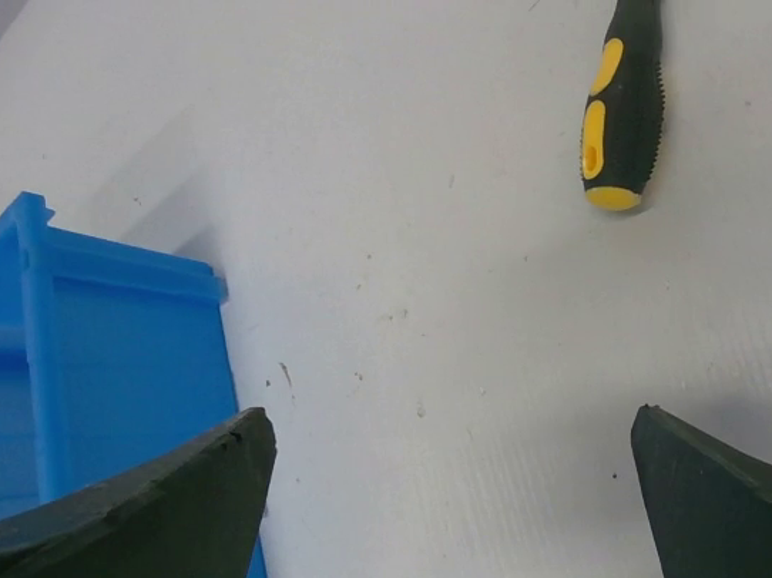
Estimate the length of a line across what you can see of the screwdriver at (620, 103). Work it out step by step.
Physical span ≈ 2.9 cm
Opposite edges: (587, 101), (662, 107)
Span in pixels = √((662 − 587)² + (107 − 101)²) = 75 px
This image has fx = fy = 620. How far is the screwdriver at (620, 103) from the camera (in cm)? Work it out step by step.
Depth = focal length × physical span ÷ span in pixels = 620 × 2.9 ÷ 75 = 24.0 cm
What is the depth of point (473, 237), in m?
0.28
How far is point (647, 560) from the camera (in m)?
0.23
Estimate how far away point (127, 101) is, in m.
0.48
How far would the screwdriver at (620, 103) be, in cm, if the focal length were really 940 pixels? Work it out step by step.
Depth = focal length × physical span ÷ span in pixels = 940 × 2.9 ÷ 75 = 36.3 cm
